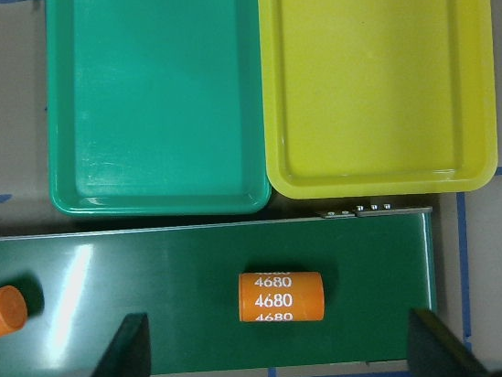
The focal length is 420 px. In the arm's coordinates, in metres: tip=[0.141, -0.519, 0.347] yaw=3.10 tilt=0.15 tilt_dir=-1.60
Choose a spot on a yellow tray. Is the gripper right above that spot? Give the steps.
Yellow tray: at (377, 34)
Where the gripper would land: (257, 239)
Error right in the image: about 0.150 m
Error up in the image: about 0.237 m
Image right, in the arm's axes = (cos(yaw), sin(yaw)) = (cos(3.10), sin(3.10)) = (-0.999, 0.042)
Image up, in the arm's axes = (-sin(yaw), cos(yaw)) = (-0.042, -0.999)
Move = error right * image right + error up * image up = 0.150 * (-0.999, 0.042) + 0.237 * (-0.042, -0.999) = (-0.160, -0.230) m
Goal = tip + move = (0.141, -0.519) + (-0.160, -0.230) = (-0.019, -0.749) m
Length of the move = sqrt((-0.160)^2 + (-0.230)^2) = 0.280 m
Lined up (within 0.02 m)? 0.280 >= 0.02, so no
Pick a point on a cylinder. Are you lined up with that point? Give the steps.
Cylinder: at (270, 296)
Where the gripper would land: (257, 239)
Error right in the image: about 0.011 m
Error up in the image: about -0.053 m
Image right, in the arm's axes = (cos(yaw), sin(yaw)) = (cos(3.10), sin(3.10)) = (-0.999, 0.042)
Image up, in the arm's axes = (-sin(yaw), cos(yaw)) = (-0.042, -0.999)
Move = error right * image right + error up * image up = 0.011 * (-0.999, 0.042) + (-0.053) * (-0.042, -0.999) = (-0.009, 0.053) m
Goal = tip + move = (0.141, -0.519) + (-0.009, 0.053) = (0.132, -0.466) m
Length of the move = sqrt((-0.009)^2 + 0.053^2) = 0.054 m
Lined up (within 0.02 m)? 0.054 >= 0.02, so no
